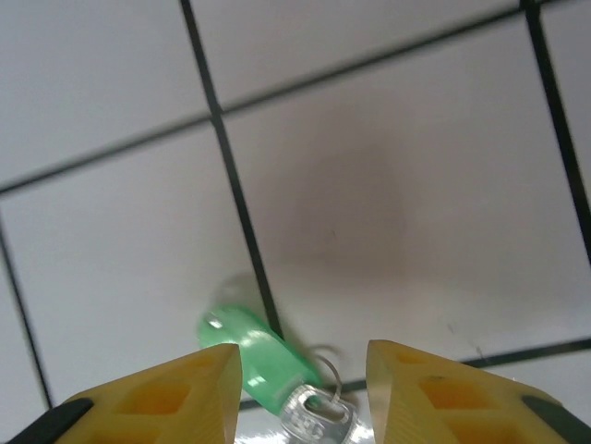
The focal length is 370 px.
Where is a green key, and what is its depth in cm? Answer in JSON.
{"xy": [273, 369], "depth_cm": 12.3}
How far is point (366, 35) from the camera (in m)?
0.114
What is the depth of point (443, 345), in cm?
11.6
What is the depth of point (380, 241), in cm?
11.8
